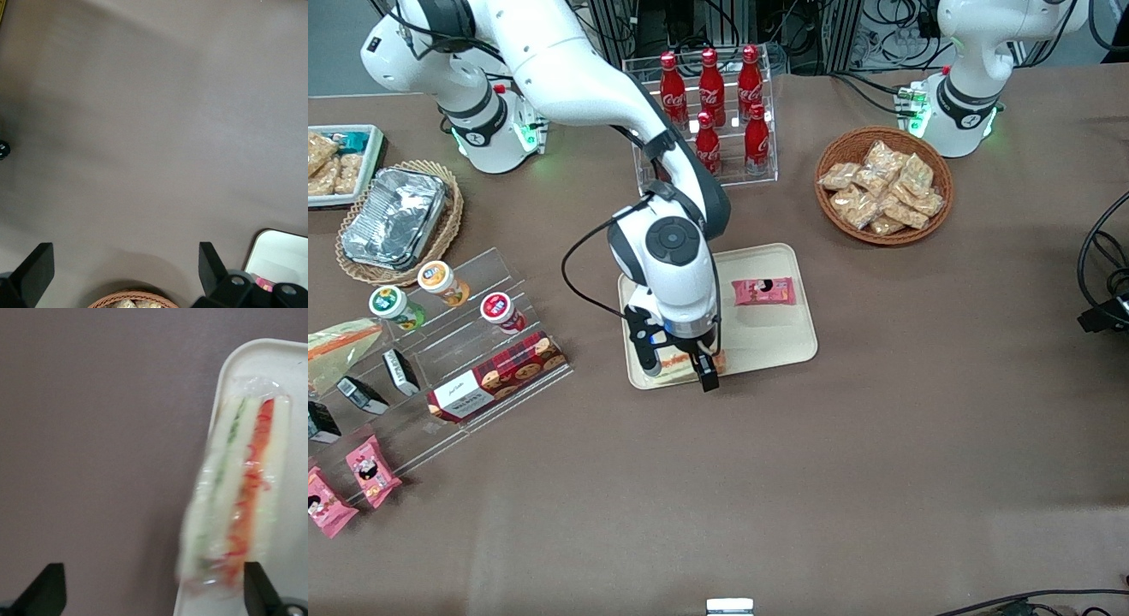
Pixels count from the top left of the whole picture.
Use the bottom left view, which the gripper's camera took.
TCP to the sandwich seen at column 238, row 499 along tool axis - 6.8 centimeters
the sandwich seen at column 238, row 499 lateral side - Right
